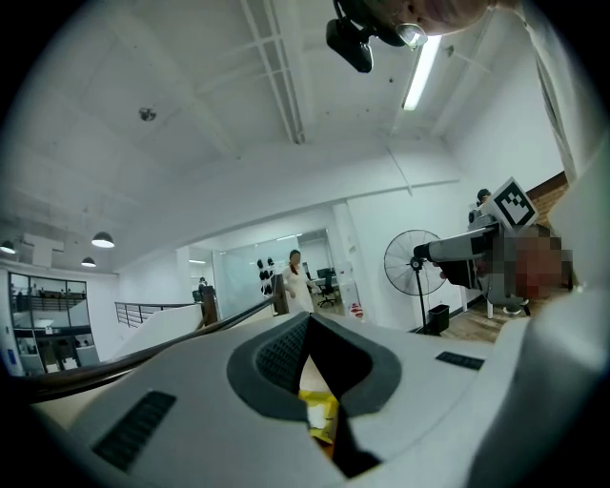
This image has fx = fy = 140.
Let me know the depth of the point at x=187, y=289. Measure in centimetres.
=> 268.7 cm
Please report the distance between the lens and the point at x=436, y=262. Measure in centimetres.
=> 22.2 cm
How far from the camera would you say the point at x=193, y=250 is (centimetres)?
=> 337.9 cm
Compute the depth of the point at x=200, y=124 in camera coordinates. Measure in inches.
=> 59.5 in
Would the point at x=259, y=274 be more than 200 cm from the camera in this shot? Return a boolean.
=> True
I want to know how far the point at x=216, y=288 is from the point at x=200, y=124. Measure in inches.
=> 158.7 in
